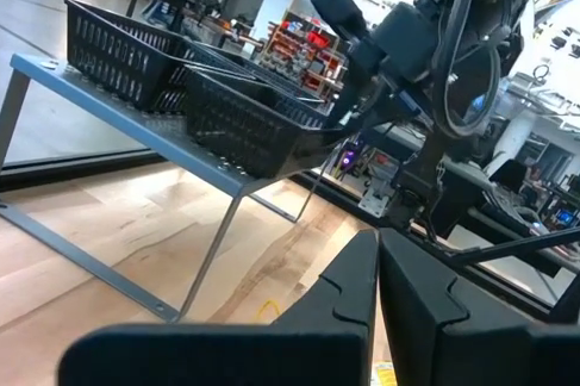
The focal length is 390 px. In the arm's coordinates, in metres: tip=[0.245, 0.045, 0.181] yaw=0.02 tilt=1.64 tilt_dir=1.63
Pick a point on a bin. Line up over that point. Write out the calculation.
Bin: at (256, 118)
Spot straight below the gripper: below the picture
Offset right in the picture ≈ -0.072 m
Offset up in the picture ≈ 0.180 m
Picture right, in the arm's axes = (cos(yaw), sin(yaw)) = (cos(0.02), sin(0.02)) = (1.000, 0.020)
Picture up, in the arm's axes = (-sin(yaw), cos(yaw)) = (-0.020, 1.000)
Move = offset right · picture right + offset up · picture up = -0.072 · (1.000, 0.020) + 0.180 · (-0.020, 1.000) = (-0.076, 0.179) m
Target = tip + move = (0.245, 0.045) + (-0.076, 0.179) = (0.169, 0.224) m
Distance to move = √((-0.076)² + 0.179²) = 0.194 m
Lined up already (within 0.02 m)? 0.194 ≥ 0.02, so no
